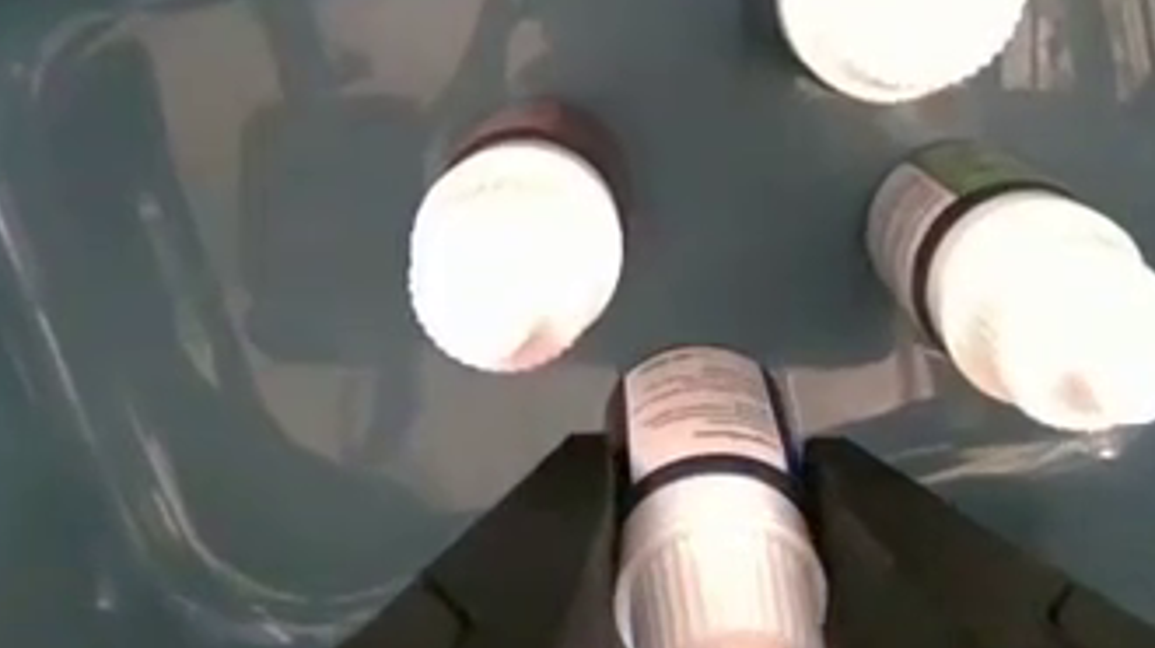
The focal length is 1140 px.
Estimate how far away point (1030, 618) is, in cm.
7.0
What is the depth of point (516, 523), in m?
0.084
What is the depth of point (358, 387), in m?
0.133
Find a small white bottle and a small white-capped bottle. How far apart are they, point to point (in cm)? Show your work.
Small white bottle: at (519, 218), depth: about 9.0 cm
Small white-capped bottle: at (1016, 271), depth: about 8.9 cm
Offset across the image: about 3.9 cm
Depth offset = 9.0 - 8.9 = 0.1 cm
Distance = sqrt(offset across the image^2 + depth offset^2) = sqrt(3.9^2 + 0.1^2) = 3.9 cm
